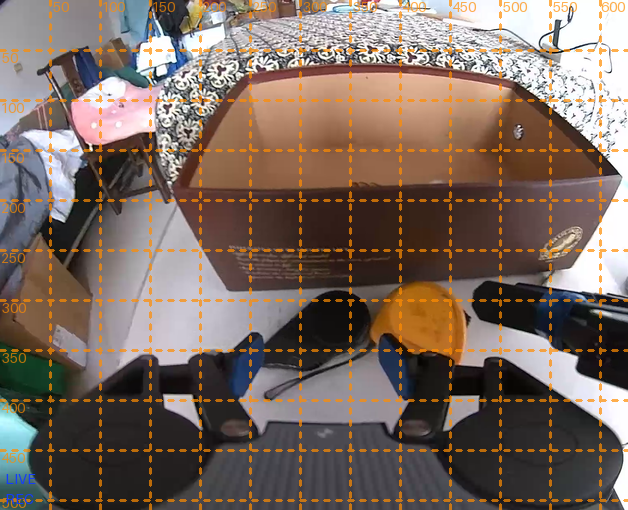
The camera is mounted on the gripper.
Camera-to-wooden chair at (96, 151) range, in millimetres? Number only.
1126
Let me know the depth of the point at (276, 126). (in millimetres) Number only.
317
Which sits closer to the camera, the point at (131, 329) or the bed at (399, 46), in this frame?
point at (131, 329)
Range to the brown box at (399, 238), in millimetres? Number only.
167
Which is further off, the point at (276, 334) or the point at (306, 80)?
point at (306, 80)
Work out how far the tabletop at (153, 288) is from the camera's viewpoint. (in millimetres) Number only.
252
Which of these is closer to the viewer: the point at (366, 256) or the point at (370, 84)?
point at (366, 256)
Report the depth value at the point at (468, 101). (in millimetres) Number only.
290
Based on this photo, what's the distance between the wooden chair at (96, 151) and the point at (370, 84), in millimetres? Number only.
1428
